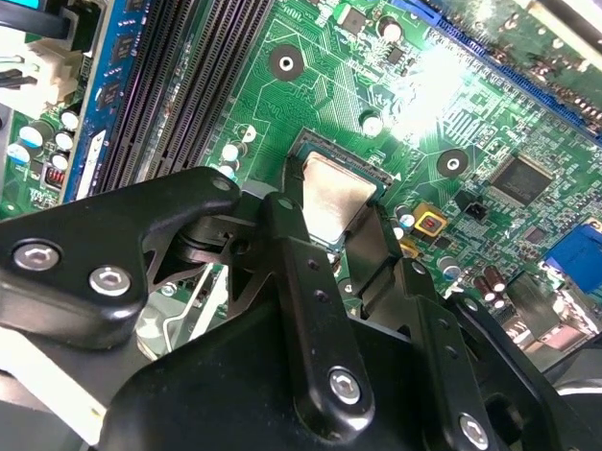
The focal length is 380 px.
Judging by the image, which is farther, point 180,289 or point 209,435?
point 180,289

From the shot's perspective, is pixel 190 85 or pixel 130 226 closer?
pixel 130 226

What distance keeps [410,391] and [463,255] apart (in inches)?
4.41

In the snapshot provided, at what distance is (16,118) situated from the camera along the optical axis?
139 millimetres

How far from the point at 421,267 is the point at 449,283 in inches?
2.69

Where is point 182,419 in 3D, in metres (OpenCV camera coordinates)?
(-0.017, 0.027, 0.053)

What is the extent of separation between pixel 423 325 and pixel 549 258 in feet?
0.380

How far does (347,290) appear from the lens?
0.185 m

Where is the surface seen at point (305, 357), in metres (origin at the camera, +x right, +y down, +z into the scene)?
(0.001, 0.023, 0.066)

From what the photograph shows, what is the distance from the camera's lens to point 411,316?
0.099m

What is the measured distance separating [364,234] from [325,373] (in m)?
0.089

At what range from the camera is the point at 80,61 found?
0.412 ft

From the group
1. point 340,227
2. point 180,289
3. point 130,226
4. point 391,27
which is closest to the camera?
point 130,226

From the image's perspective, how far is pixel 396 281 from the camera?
0.386ft

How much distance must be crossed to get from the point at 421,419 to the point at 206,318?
11.3 centimetres

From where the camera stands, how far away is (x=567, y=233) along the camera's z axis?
0.167 meters

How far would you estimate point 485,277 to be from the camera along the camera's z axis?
0.178 metres

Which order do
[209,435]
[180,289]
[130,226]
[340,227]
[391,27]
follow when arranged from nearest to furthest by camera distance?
[209,435], [130,226], [391,27], [340,227], [180,289]

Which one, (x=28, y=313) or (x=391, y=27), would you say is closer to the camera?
(x=28, y=313)

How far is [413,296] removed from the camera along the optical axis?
10.7 centimetres

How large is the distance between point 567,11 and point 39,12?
0.117m

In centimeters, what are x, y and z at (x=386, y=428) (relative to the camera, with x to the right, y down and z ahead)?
(1.5, 3.6, 6.7)

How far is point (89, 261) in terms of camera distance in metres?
0.067
